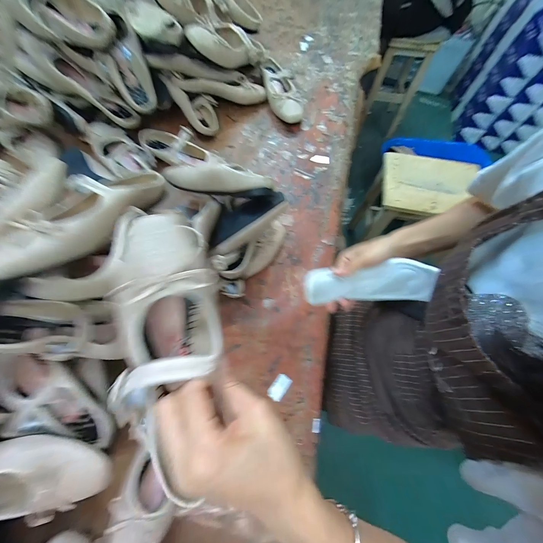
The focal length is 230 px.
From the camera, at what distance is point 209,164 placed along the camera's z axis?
545mm

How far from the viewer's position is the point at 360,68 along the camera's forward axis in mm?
666

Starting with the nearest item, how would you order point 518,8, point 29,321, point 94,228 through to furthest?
point 94,228, point 29,321, point 518,8

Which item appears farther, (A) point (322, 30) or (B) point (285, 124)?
(A) point (322, 30)

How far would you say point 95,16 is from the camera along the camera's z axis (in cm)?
43.0

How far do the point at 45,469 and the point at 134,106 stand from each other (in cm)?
62.4

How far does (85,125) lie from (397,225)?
1169 mm

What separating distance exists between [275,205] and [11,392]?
460mm

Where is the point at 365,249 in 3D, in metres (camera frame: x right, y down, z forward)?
(0.151, -0.035, 0.371)

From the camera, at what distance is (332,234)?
497 mm

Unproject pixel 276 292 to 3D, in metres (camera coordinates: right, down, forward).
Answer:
(0.009, 0.041, 0.452)

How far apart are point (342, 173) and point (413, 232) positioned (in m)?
0.26

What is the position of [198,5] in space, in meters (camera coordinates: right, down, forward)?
(-0.165, -0.603, 0.523)

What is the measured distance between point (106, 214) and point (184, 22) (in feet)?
1.66

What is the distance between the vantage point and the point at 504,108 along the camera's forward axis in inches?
52.11

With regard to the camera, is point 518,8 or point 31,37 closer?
point 31,37

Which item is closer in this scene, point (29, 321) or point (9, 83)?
point (29, 321)

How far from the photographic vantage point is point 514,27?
1200mm

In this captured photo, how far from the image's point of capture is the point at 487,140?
4.812 ft

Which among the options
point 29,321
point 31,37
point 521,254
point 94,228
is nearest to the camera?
point 521,254

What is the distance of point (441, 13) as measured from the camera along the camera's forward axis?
100.6 centimetres

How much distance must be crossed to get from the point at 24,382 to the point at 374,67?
1.07 m

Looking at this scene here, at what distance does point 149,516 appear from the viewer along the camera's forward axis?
11.65 inches
